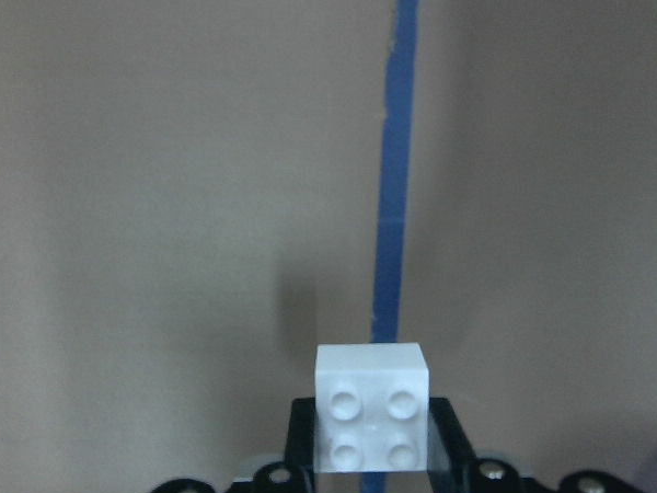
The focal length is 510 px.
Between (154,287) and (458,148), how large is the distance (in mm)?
120

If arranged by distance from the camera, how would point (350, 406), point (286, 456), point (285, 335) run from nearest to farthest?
point (286, 456), point (350, 406), point (285, 335)

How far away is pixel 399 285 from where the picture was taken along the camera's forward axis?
0.608ft

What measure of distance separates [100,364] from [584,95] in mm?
199

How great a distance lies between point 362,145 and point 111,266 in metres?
0.101

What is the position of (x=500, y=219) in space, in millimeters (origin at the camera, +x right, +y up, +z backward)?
(61, 10, -181)

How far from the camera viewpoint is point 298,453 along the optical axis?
120 millimetres

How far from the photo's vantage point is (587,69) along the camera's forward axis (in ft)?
0.562

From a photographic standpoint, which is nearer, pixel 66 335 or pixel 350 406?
pixel 350 406

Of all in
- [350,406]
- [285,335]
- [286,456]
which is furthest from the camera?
[285,335]

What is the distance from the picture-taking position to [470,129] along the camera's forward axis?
0.575ft

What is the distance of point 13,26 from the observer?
17.0cm

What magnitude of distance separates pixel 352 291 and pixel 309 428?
6.4 centimetres

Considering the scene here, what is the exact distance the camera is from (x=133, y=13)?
0.169 m

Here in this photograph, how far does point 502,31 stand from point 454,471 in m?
0.138

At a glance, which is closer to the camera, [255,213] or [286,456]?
[286,456]

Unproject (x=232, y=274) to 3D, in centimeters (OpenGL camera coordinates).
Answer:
(-3.5, -1.0, -18.5)

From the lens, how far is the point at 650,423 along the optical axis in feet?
0.639

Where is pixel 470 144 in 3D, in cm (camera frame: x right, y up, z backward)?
(4.9, 3.6, -17.6)

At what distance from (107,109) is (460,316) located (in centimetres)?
14.5

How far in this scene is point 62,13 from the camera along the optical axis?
0.556 feet

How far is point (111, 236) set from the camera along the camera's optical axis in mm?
183
